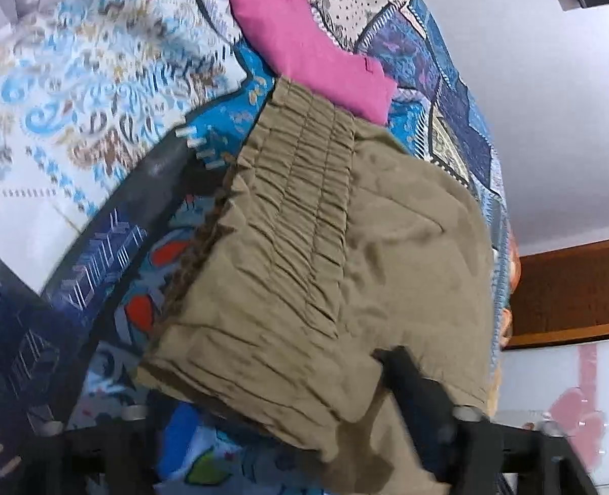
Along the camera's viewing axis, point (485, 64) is 1.16 metres out.
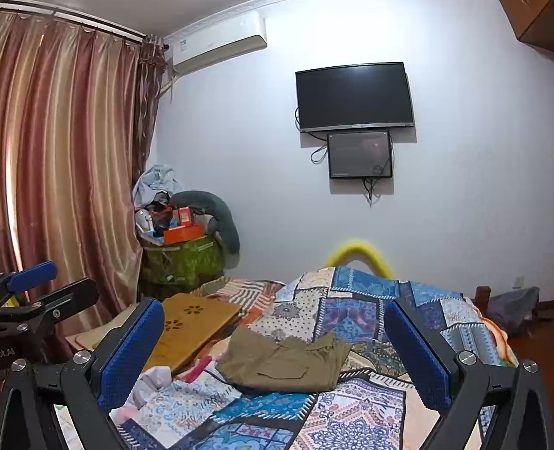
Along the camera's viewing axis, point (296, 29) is 1.55 metres out.
